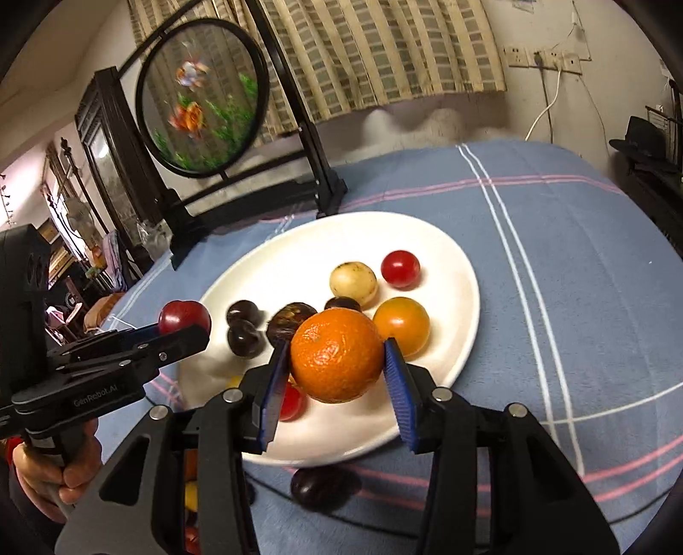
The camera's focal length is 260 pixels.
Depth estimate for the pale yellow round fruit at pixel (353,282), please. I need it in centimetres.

About 19.4 cm from the camera.

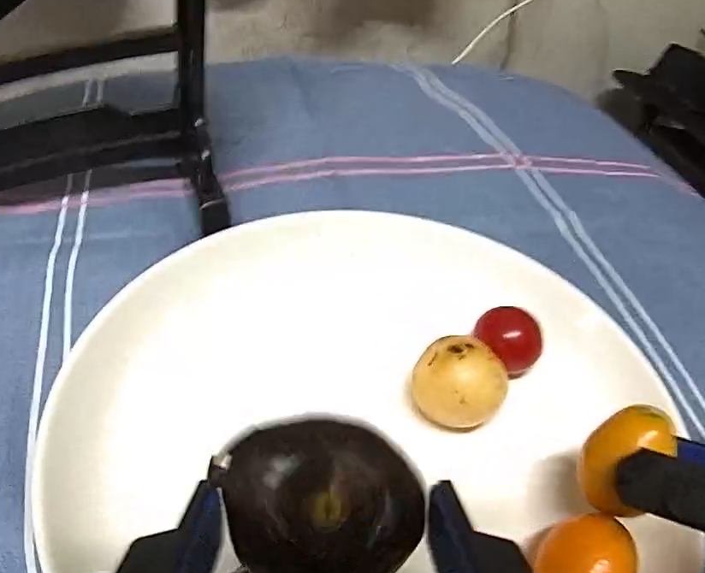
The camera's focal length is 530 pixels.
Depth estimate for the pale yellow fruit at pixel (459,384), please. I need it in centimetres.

About 18.9 cm from the camera.

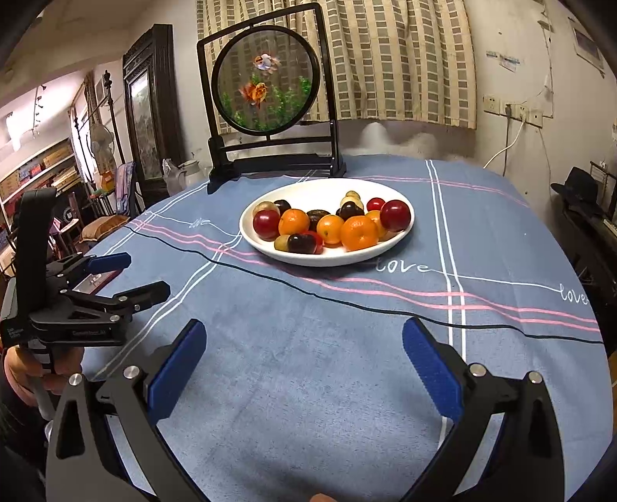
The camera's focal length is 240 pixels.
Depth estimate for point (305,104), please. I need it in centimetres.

About 46.7 cm from the camera.

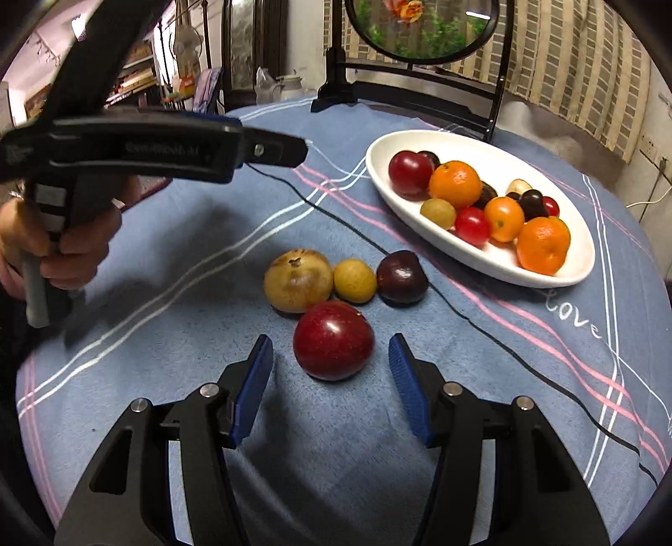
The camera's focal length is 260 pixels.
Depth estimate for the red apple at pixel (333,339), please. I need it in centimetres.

About 10.8 cm from the camera.

